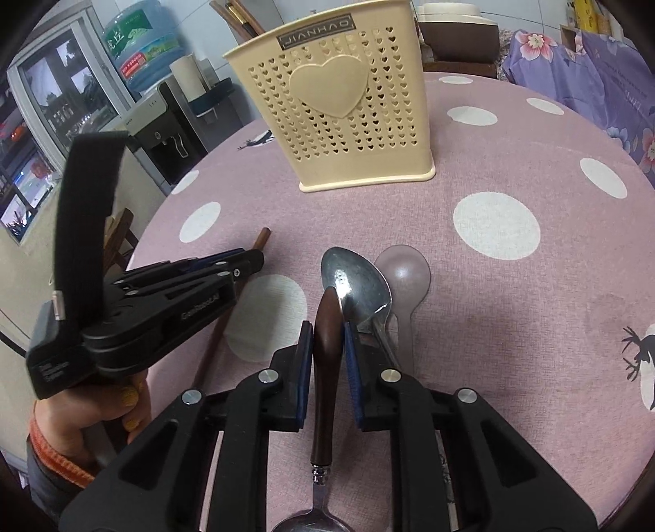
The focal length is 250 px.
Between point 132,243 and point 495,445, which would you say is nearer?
point 495,445

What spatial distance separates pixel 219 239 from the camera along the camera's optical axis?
0.807 feet

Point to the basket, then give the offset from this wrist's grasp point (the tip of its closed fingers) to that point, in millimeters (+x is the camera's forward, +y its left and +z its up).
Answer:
(348, 115), offset (36, -14, 148)

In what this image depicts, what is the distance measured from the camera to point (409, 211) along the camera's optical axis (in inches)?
7.29

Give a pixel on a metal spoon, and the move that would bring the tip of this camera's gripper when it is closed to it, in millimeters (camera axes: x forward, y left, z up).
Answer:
[360, 282], offset (8, -17, 26)

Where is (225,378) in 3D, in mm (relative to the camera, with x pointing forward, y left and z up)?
(150, 70, -79)

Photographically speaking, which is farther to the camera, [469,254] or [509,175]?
[509,175]

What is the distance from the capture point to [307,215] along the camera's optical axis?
0.720 feet

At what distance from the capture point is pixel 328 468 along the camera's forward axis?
0.095 metres

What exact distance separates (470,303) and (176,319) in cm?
15.1

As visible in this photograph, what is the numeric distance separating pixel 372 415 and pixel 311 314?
0.102 m

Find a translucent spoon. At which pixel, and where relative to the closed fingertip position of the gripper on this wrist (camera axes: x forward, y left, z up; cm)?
[405, 274], offset (1.1, -4.4, 3.0)

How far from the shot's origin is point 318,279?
175 mm

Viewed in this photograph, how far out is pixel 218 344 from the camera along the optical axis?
0.168 metres

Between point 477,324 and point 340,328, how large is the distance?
0.078 metres

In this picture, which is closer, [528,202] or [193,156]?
[528,202]

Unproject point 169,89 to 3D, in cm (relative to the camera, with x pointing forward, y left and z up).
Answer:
(55.0, 51.9, 57.0)

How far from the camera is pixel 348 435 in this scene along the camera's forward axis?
109 mm

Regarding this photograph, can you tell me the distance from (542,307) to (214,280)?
0.599 ft

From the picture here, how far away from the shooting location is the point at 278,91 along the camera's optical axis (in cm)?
15.3
